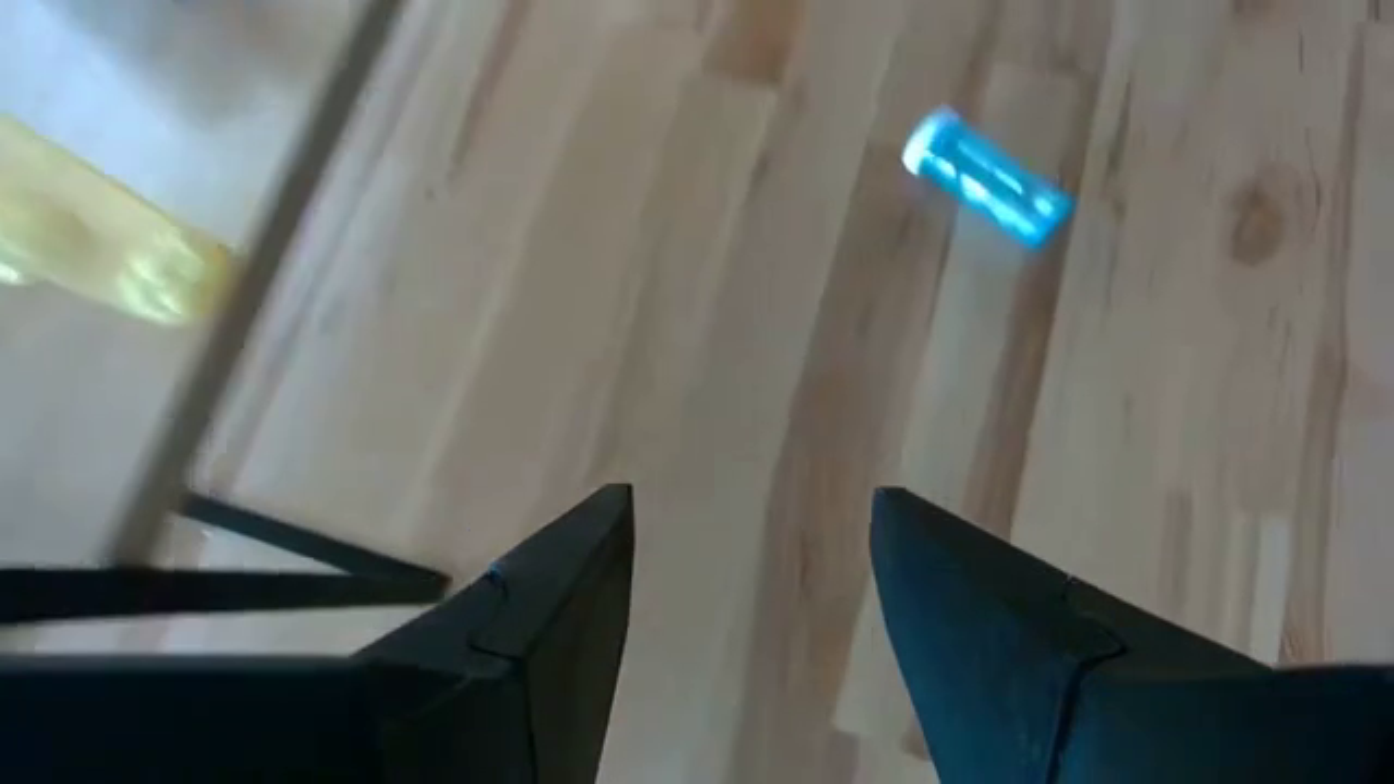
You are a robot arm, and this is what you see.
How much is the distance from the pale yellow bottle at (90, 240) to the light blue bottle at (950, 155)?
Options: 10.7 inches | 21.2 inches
10.7 inches

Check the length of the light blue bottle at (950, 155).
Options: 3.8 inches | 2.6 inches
2.6 inches

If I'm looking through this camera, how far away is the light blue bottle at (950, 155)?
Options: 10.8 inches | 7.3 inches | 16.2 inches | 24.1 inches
10.8 inches

